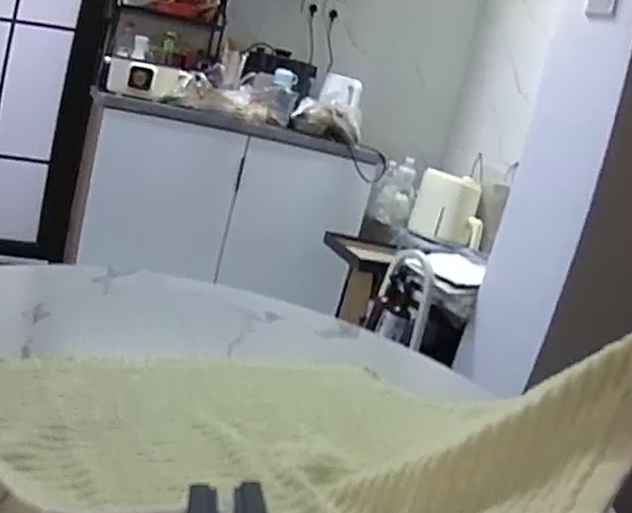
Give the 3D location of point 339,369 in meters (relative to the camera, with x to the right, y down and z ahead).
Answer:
(0.020, 0.091, 0.559)

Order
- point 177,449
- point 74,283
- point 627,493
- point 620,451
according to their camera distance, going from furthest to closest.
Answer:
1. point 627,493
2. point 74,283
3. point 177,449
4. point 620,451

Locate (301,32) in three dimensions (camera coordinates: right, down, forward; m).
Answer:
(-0.038, -0.915, 2.727)

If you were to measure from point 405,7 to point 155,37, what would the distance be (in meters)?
1.099

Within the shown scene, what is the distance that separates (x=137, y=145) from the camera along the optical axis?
2146 mm

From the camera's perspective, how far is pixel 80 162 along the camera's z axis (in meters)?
2.557

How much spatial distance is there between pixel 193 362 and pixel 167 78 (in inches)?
73.33

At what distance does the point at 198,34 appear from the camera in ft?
8.238

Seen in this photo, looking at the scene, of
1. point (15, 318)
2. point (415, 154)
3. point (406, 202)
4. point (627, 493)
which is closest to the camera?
point (15, 318)

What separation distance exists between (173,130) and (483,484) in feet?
6.618

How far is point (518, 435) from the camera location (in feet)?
0.995

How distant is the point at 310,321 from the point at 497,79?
8.129 ft

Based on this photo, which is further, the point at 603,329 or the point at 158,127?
the point at 158,127

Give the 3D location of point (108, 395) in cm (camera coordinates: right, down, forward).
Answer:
(-12.7, 8.5, 40.5)

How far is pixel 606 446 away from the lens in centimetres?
29.2

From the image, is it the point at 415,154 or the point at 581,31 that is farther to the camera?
the point at 415,154

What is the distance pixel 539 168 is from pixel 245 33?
5.143 feet

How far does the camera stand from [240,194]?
2321 millimetres

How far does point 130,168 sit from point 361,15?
49.64 inches

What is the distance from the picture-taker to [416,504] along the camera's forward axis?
1.000 ft

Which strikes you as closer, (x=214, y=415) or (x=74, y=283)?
(x=214, y=415)

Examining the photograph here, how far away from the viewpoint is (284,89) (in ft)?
7.883

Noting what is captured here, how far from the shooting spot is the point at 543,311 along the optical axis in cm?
136.0
